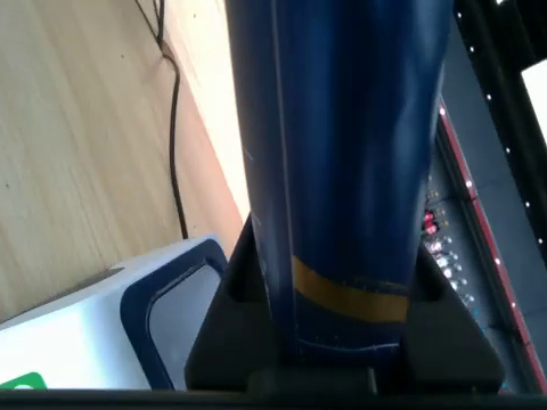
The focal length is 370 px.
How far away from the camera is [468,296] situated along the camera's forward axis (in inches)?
71.51

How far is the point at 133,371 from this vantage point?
0.413ft

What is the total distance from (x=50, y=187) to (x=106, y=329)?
0.12 meters

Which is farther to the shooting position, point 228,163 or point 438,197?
point 438,197

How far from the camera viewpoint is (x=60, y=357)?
0.12 meters

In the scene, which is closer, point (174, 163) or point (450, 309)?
point (450, 309)

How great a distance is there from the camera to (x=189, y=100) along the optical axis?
47.9 centimetres

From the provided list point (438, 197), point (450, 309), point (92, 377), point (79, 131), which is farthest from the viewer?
point (438, 197)

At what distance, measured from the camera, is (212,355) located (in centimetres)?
6.8

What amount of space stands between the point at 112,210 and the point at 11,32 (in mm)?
116

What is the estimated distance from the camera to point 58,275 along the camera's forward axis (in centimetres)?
18.8

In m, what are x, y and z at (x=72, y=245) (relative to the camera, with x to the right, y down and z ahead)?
(-0.106, 0.021, 0.203)

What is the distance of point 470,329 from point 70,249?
194 mm

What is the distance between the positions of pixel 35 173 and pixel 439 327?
206 millimetres

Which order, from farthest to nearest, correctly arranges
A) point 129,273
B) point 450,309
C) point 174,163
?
point 174,163, point 129,273, point 450,309

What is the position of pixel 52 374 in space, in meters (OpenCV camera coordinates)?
(-0.066, 0.051, 0.115)

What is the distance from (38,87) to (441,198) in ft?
6.55

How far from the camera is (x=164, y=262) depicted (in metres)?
0.16

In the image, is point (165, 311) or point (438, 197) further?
point (438, 197)

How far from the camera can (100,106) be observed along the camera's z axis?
28.2 cm

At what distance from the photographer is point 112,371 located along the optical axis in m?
0.12

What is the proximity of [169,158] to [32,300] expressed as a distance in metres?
0.21

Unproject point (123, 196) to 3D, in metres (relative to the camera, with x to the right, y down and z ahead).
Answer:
(-0.104, -0.006, 0.265)
